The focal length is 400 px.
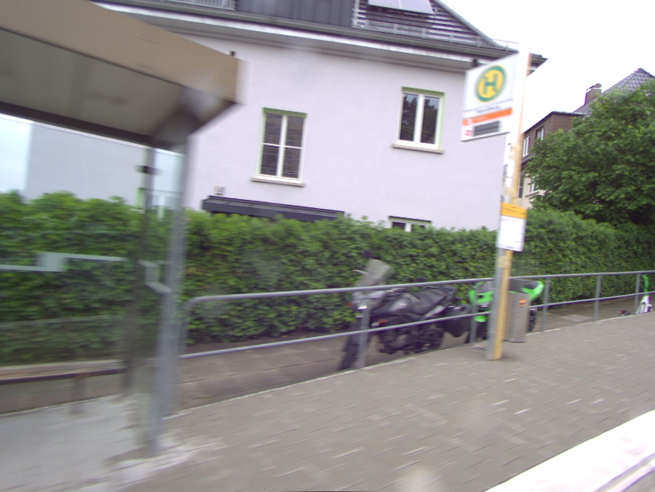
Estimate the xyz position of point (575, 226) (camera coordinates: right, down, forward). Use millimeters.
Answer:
(6770, -496, 10969)

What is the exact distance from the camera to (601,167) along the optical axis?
14863 millimetres

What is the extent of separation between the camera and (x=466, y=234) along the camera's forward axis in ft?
28.2

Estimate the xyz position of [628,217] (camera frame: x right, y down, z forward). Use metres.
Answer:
(11.08, -0.99, 14.77)

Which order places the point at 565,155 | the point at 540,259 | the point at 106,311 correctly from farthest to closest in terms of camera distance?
the point at 565,155 → the point at 540,259 → the point at 106,311

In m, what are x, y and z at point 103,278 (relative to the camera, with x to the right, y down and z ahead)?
(-2.93, 0.41, 5.29)

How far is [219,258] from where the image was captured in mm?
6056

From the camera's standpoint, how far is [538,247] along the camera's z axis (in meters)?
9.95

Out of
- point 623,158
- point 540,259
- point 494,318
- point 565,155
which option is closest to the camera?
point 494,318

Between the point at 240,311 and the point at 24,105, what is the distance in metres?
3.83

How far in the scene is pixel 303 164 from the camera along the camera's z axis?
31.1ft

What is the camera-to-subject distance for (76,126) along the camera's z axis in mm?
3435

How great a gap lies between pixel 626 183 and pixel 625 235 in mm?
1762

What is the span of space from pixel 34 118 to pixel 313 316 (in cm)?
472

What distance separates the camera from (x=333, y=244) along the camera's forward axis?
6969 mm

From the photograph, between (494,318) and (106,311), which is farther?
(106,311)

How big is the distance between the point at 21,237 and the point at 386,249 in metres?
5.46

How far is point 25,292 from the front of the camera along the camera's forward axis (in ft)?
16.1

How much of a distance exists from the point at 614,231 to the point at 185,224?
14.0 metres

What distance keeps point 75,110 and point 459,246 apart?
7129mm

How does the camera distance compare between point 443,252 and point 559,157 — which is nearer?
point 443,252

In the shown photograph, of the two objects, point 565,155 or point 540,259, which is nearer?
point 540,259

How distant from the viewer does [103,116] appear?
3311mm
